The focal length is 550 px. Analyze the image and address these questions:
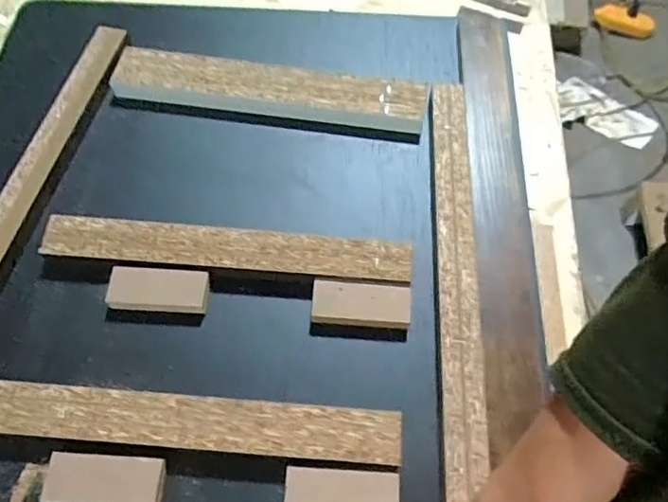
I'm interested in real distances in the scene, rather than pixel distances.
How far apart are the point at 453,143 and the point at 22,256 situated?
0.40 m

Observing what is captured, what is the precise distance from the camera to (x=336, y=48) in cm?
57.5

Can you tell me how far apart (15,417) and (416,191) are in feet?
1.22

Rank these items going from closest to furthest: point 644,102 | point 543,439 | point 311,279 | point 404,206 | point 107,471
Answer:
1. point 543,439
2. point 107,471
3. point 311,279
4. point 404,206
5. point 644,102

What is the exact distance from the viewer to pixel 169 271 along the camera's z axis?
45.6 cm

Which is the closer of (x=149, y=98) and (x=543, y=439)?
(x=543, y=439)

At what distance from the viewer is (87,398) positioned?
1.334ft

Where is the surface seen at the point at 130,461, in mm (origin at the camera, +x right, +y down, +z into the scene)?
(-146, 151, 392)

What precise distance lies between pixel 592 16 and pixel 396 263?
1.85 meters

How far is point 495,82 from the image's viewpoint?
55.2cm

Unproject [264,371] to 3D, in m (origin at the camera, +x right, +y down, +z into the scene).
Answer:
(-0.057, 0.098, 0.445)

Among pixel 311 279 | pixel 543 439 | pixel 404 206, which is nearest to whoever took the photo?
pixel 543 439

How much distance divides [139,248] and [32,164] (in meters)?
0.14

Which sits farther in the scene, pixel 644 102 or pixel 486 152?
pixel 644 102

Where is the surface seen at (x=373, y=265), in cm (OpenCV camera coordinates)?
(3.3, 1.2, 45.3)

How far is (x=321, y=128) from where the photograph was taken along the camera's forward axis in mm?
551

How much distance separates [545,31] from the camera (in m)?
0.64

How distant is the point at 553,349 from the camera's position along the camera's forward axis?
0.46 m

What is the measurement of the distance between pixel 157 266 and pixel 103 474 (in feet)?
0.53

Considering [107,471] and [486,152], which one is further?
[486,152]

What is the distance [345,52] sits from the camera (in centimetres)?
57.7

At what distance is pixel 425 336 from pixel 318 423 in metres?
0.11

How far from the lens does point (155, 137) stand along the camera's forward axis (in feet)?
1.76
